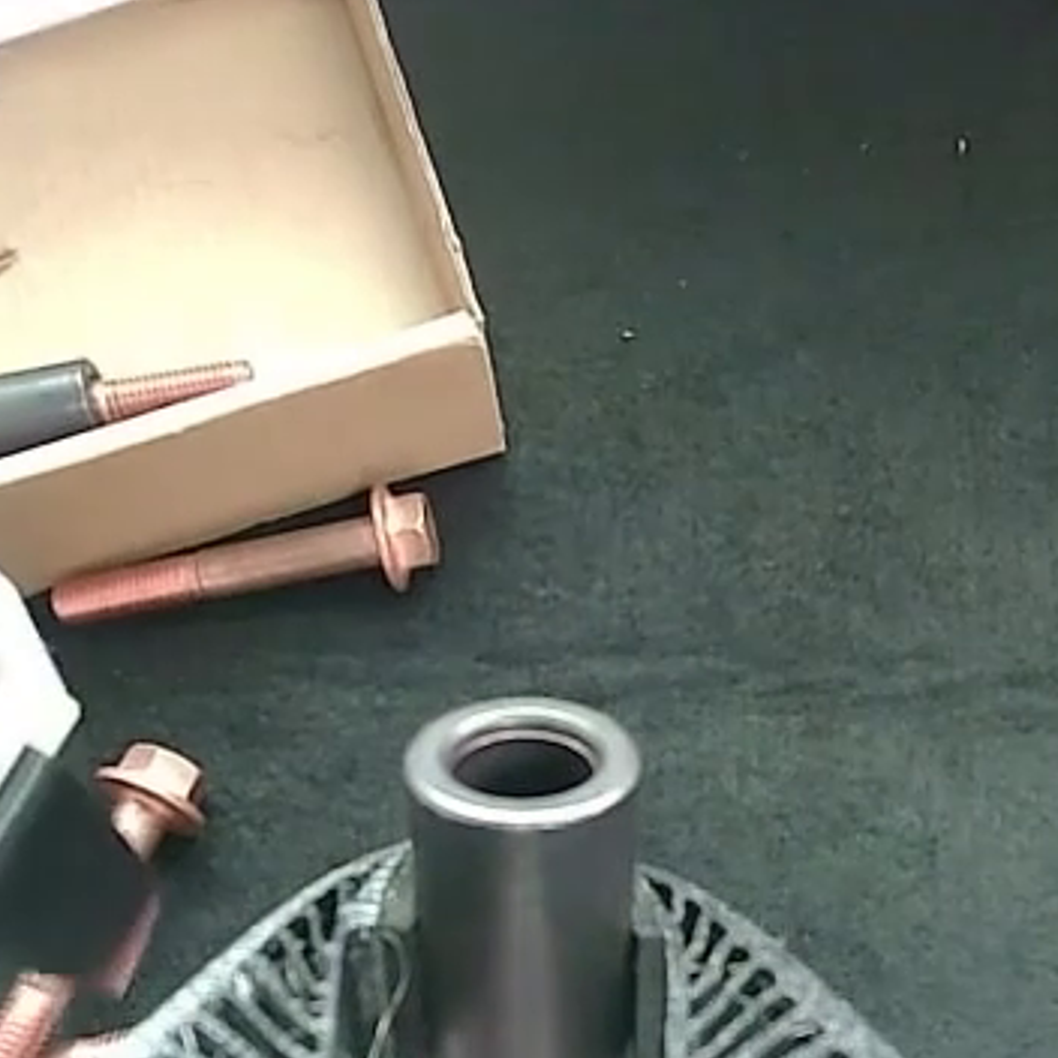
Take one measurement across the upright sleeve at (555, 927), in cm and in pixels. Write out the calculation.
Physical size ≈ 1.9 cm
Opposite edges: (416, 927), (632, 927)
Apparent size = 632 - 416 = 216 px
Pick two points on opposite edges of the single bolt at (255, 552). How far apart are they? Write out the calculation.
Physical size ≈ 6.7 cm
Opposite edges: (106, 569), (434, 533)
Apparent size = √((434 - 106)² + (569 - 533)²) = 330 px
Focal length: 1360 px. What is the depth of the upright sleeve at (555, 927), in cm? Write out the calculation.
Depth = focal length × physical size / apparent size = 1360 × 1.9 / 216 = 12.0 cm
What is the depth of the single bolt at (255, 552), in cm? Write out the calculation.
Depth = focal length × physical size / apparent size = 1360 × 6.7 / 330 = 27.6 cm
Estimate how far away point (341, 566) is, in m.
0.27
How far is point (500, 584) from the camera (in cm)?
27.5
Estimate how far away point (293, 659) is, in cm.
27.2
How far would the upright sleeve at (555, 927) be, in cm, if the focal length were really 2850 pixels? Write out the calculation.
Depth = focal length × physical size / apparent size = 2850 × 1.9 / 216 = 25.1 cm
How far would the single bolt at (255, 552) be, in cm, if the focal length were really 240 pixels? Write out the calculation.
Depth = focal length × physical size / apparent size = 240 × 6.7 / 330 = 4.9 cm
